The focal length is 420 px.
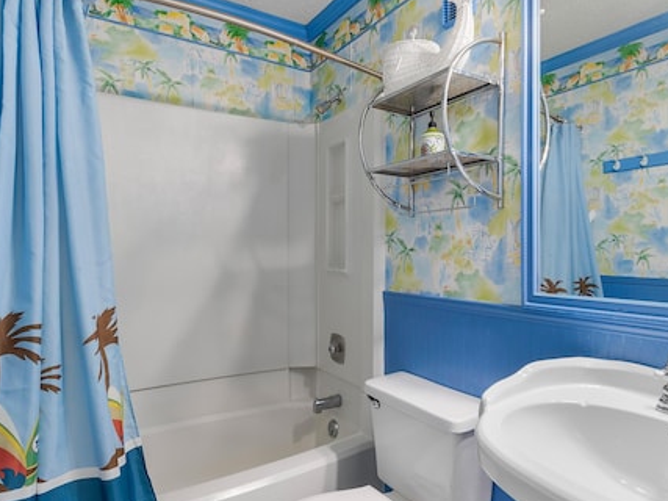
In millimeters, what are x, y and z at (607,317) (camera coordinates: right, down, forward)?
(665, 161, 940)

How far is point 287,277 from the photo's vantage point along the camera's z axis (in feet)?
7.28

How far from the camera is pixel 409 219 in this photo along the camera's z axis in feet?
5.22

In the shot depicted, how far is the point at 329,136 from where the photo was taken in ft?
6.77

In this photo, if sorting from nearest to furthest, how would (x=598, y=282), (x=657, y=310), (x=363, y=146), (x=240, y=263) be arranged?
(x=657, y=310)
(x=598, y=282)
(x=363, y=146)
(x=240, y=263)

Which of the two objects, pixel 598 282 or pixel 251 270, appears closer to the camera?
pixel 598 282

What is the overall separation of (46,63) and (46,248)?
1.60ft

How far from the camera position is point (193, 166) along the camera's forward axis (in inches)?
80.4

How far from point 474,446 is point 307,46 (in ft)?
4.75

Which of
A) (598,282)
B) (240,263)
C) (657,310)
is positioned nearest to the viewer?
(657,310)

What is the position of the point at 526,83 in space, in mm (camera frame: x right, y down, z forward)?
(546, -468, 1146)

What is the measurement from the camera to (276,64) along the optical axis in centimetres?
233

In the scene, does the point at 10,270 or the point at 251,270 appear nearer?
the point at 10,270

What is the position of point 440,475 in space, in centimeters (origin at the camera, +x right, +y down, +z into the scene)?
(31, 64, 114)

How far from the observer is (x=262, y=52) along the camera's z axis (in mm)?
2284

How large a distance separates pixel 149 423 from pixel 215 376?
0.33 metres

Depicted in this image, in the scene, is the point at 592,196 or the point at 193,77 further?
the point at 193,77

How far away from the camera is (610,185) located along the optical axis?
102 cm

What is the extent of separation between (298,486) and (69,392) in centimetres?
74

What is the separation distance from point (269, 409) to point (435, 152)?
4.94 ft

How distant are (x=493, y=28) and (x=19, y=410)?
165cm

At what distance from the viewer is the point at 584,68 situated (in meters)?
1.07

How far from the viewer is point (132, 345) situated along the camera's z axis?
75.0 inches
